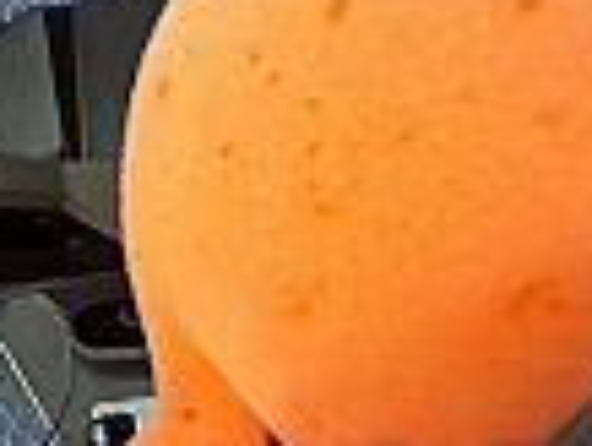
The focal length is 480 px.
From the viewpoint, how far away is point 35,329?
49.8 centimetres

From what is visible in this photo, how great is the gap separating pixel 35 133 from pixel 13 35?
0.127 metres

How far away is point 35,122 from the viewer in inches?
20.23

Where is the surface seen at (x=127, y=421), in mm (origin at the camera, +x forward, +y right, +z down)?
(462, -171, 202)

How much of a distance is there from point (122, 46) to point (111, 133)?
0.104 m

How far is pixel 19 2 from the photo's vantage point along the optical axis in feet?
2.763

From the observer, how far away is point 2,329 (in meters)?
0.514

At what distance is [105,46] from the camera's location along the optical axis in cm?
53.6

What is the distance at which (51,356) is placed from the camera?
0.492 m

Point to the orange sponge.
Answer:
(404,214)

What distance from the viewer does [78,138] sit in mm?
520

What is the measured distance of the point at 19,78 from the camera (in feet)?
1.718

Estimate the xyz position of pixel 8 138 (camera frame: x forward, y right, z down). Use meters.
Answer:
(0.525, -0.341, -0.100)
